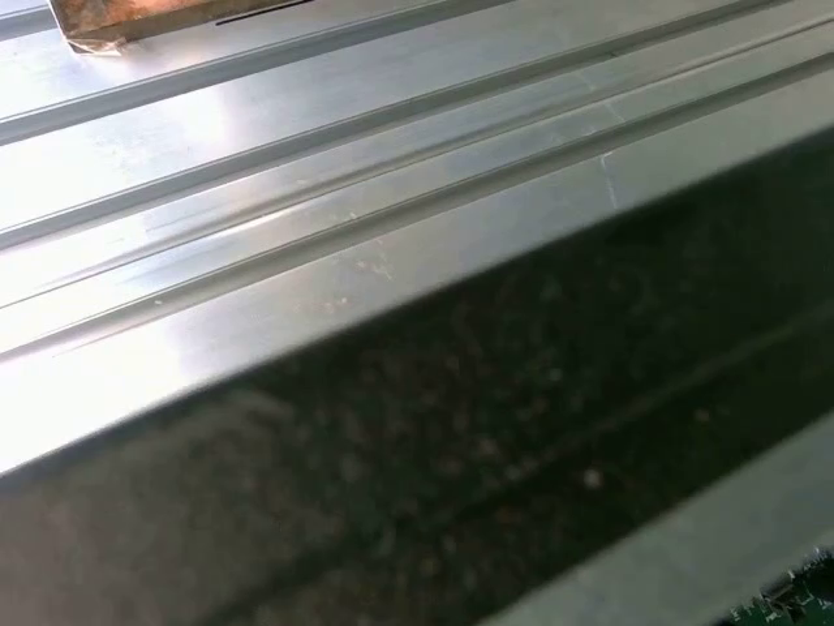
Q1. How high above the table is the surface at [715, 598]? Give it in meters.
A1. 0.030m

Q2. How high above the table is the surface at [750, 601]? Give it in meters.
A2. 0.030m

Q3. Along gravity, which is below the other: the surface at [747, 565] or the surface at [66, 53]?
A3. the surface at [66, 53]

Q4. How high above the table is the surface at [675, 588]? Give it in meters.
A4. 0.030m

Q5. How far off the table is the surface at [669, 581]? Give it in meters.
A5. 0.030m

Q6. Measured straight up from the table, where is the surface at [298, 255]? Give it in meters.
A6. 0.000m

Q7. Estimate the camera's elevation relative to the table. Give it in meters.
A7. 0.196m

